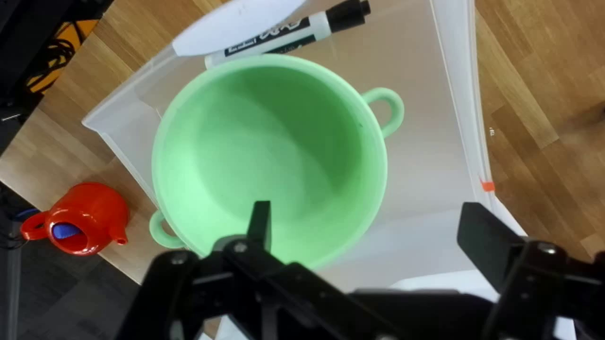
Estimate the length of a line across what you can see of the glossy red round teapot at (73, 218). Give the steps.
Actual size ~ 10.2 cm
Endpoints: (66, 194), (85, 255)
Size in pixels = sqrt((85 - 66)**2 + (255 - 194)**2) = 64 px
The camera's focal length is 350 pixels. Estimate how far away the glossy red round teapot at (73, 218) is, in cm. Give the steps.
Depth = focal length * actual size / size in pixels = 350 * 10.2 / 64 = 55.8 cm
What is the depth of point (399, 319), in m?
0.085
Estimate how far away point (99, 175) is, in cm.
58.1
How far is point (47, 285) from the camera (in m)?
1.924
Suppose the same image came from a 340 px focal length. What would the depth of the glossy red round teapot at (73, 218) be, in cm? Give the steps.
Depth = focal length * actual size / size in pixels = 340 * 10.2 / 64 = 54.2 cm
